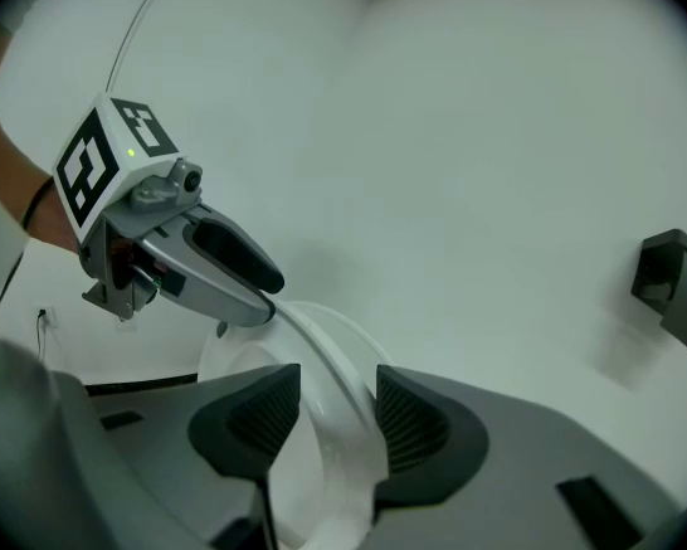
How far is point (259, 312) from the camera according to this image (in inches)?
4.73

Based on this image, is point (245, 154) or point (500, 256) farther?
point (245, 154)

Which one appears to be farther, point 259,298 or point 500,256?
point 500,256

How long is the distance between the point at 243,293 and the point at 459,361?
398 mm

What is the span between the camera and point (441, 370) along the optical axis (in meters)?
0.346

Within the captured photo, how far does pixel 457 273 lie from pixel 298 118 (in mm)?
736

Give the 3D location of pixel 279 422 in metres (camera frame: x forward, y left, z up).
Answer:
(0.074, 0.030, -0.070)

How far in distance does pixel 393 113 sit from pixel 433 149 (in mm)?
190

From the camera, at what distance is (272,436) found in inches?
2.63

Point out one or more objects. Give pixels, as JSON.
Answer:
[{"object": "toilet seat", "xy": [326, 379]}]

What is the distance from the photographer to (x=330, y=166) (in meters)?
0.559

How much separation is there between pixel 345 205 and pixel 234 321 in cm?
47.6

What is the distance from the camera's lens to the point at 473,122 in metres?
0.300

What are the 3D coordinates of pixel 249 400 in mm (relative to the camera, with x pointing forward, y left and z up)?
(54, 32, -43)

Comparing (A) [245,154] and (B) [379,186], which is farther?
(A) [245,154]

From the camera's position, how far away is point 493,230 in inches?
11.64

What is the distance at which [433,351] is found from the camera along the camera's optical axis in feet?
1.188

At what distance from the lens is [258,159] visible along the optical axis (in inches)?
24.07
